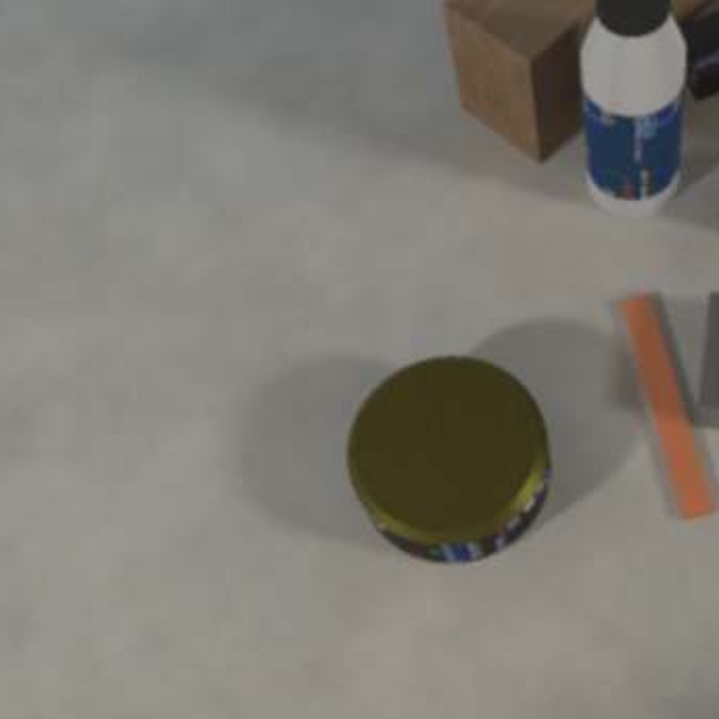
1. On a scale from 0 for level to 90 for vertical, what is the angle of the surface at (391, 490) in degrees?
0 degrees
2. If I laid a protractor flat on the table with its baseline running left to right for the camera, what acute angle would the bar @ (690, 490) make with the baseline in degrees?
81 degrees
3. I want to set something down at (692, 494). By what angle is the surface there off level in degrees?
0 degrees
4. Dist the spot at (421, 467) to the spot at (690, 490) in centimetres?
11.6 cm
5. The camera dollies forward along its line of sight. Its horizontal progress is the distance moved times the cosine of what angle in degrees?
62 degrees
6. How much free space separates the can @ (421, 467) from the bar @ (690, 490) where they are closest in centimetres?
4.8 cm
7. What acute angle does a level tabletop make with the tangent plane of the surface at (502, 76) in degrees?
90 degrees
